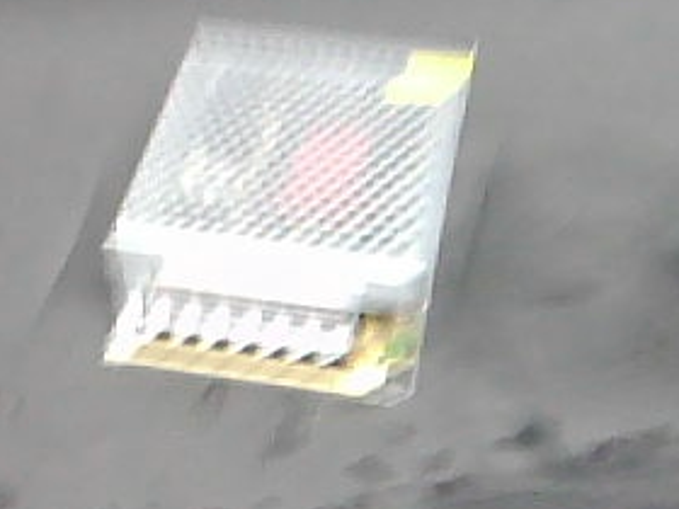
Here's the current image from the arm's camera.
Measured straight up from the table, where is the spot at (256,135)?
About 38 mm
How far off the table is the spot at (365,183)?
About 37 mm
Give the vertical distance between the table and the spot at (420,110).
About 39 mm
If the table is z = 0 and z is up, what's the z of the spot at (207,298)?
About 25 mm
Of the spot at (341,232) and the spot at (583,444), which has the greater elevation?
The spot at (341,232)
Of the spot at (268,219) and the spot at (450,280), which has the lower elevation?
The spot at (450,280)
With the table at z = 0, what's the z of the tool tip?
About 175 mm
